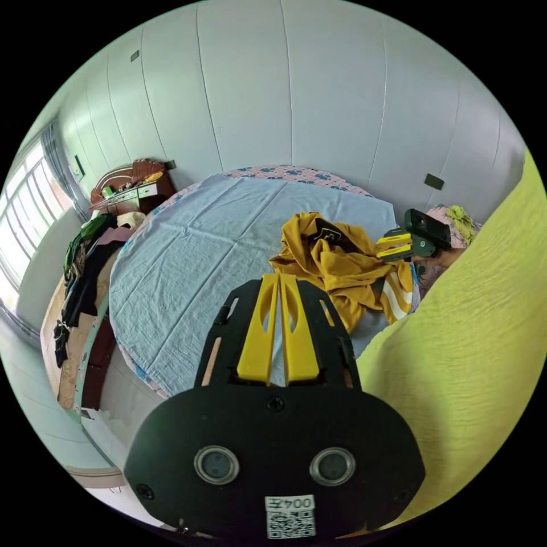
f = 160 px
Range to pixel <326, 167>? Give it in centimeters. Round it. 106cm
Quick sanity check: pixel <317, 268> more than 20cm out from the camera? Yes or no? yes
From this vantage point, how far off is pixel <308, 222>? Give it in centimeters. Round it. 51cm
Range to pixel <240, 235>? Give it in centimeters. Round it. 64cm
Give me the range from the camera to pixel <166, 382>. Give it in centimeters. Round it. 33cm
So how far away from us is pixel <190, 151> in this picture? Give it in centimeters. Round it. 111cm
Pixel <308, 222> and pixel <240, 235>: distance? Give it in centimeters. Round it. 29cm
